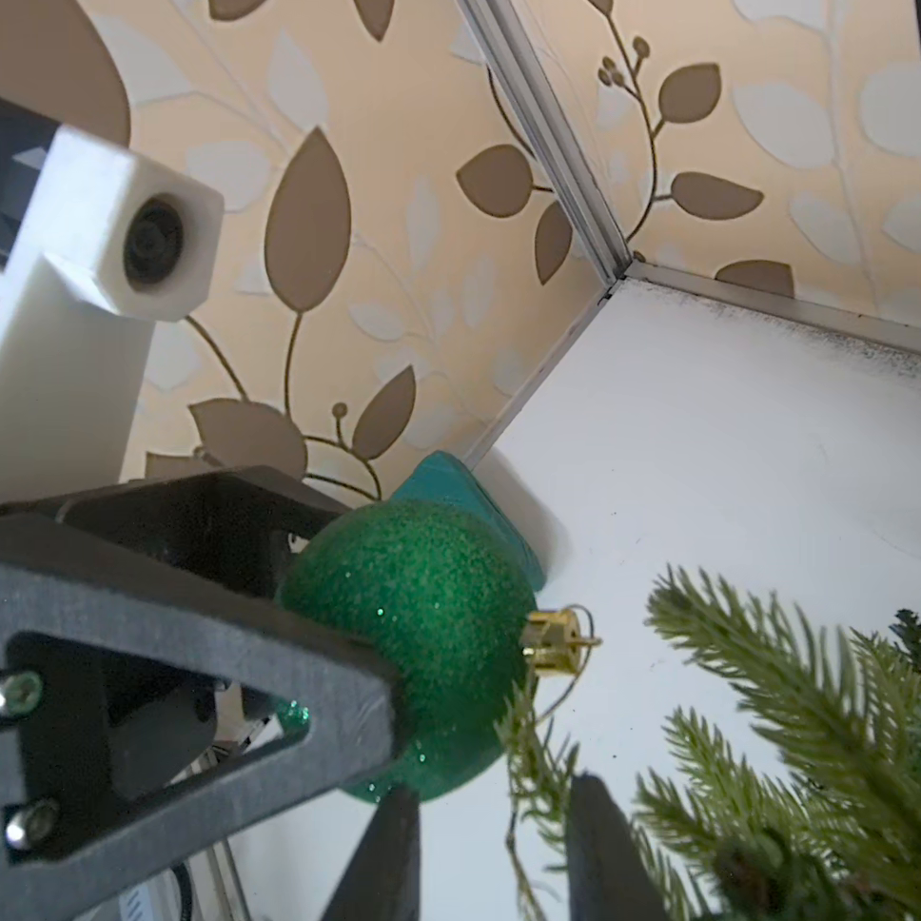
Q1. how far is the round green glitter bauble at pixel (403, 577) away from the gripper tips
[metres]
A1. The distance separating the round green glitter bauble at pixel (403, 577) from the fingertips is 0.039 m.

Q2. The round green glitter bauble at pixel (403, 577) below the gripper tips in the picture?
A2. No.

